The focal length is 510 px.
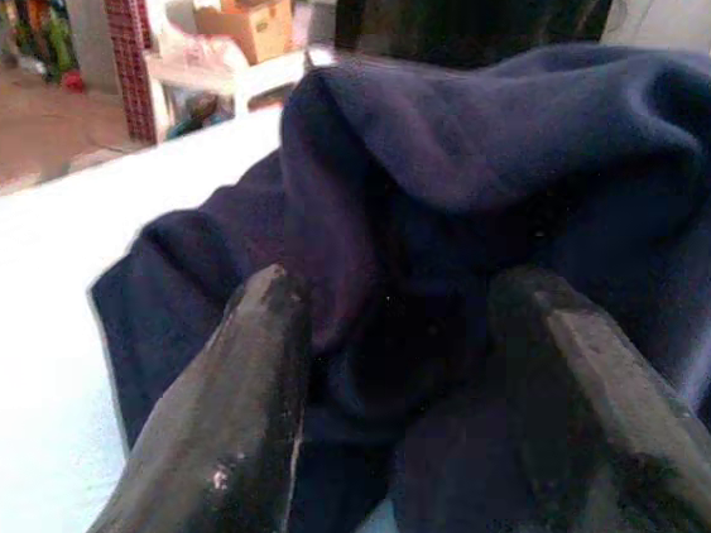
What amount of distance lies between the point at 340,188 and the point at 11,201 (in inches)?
11.45

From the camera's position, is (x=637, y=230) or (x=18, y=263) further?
(x=18, y=263)

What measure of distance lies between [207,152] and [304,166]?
1.009ft

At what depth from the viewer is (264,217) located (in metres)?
0.13

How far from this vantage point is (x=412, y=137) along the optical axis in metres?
0.11

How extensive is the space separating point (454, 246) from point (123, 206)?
0.884 ft

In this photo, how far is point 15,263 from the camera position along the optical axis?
269mm

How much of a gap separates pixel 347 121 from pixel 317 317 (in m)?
0.04

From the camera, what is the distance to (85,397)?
20.2 cm

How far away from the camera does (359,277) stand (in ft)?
0.36

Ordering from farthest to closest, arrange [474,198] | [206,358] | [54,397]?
[54,397], [474,198], [206,358]

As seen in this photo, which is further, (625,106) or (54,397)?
(54,397)

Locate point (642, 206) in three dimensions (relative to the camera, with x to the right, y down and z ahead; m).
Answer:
(0.049, -0.010, 0.087)

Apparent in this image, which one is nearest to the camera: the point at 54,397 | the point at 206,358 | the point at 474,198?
the point at 206,358

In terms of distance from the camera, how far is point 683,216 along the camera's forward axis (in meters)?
0.08

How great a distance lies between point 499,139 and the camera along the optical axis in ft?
0.33

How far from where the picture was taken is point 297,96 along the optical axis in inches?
4.55

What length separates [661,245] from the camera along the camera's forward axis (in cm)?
8.6

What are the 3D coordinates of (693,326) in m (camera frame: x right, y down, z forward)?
(0.053, 0.009, 0.079)

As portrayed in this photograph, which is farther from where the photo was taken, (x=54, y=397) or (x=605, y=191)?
(x=54, y=397)

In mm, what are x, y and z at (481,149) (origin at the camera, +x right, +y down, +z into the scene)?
(25, -23, 102)

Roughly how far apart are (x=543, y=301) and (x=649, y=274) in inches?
0.93
